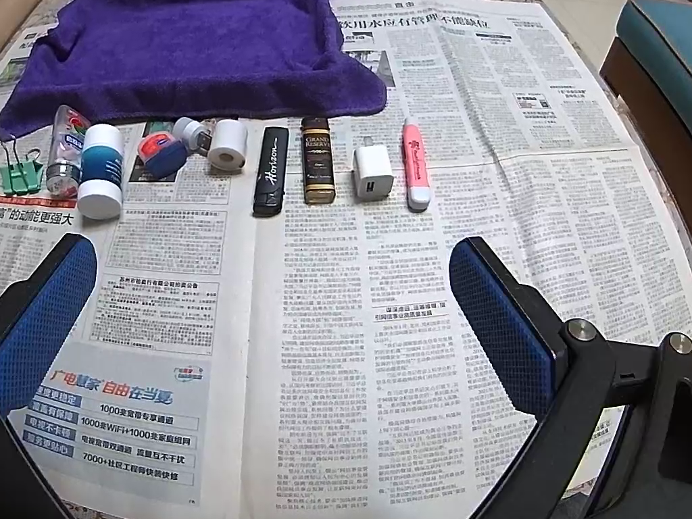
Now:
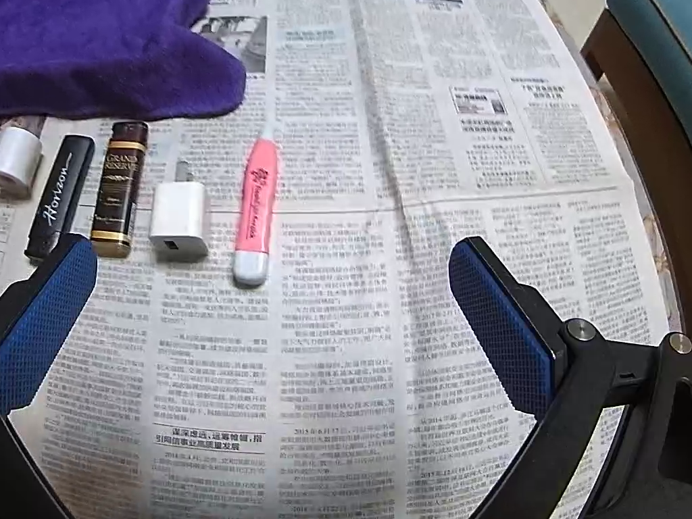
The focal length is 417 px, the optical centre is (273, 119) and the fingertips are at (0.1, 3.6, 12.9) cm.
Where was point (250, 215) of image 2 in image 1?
[414, 166]
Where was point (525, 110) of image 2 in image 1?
[561, 105]
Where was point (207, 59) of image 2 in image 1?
[362, 76]
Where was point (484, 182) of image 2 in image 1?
[544, 145]
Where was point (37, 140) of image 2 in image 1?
[244, 129]
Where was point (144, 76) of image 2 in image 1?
[327, 86]
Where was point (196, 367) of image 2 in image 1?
[396, 264]
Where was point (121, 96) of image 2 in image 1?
[309, 100]
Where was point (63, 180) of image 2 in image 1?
[275, 155]
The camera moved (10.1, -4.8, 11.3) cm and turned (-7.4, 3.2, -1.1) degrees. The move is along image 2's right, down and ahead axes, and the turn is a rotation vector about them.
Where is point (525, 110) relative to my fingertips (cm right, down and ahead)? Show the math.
In image 1: (561, 105)
Lens distortion: large, but it has little effect on this depth
Without the rotation = (561, 105) rotated by (7.4, -3.2, 1.1) degrees = (532, 57)
Disparity in y = 57 - 110 = -53 px
Pixels from centre = 57 - 119 = -62 px
Depth = (focal length * move down - pixels from centre * move ahead) / disparity = (417 * (-4.8) - (-62) * 11.3) / (-53) = (-2001.6 - (-700.6)) / (-53) = -1301 / (-53) = 24.5 cm
Right of the camera: about 17.1 cm
Down from the camera: about -0.6 cm
From the fingertips = (right, down, depth) - fingertips = (17.1, -0.6, 24.5) - (0.1, 3.6, 12.9) = (17.0, -4.2, 11.6) cm
If I closed now, would that point be between the fingertips? no
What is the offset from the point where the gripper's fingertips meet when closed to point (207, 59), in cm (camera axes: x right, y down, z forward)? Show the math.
In image 1: (362, 76)
Lens distortion: small
Without the rotation = (362, 76) rotated by (7.4, -3.2, 1.1) degrees = (341, 23)
Disparity in x = 341 - 207 = 134 px
Pixels from centre = 341 - 273 = 68 px
Depth = (focal length * move right - pixels from centre * move ahead) / disparity = (417 * 10.1 - 68 * 11.3) / 134 = (4211.7 - 768.4) / 134 = 3443.3 / 134 = 25.7 cm
Right of the camera = (x - centre x) * depth / focal length = (207 - 273) * 25.7 / 417 = -4.1 cm
Down from the camera = (y - centre y) * depth / focal length = (59 - 119) * 25.7 / 417 = -3.7 cm
From the fingertips = (right, down, depth) - fingertips = (-4.1, -3.7, 25.7) - (0.1, 3.6, 12.9) = (-4.2, -7.3, 12.8) cm
If I closed now, would that point be between the fingertips? no
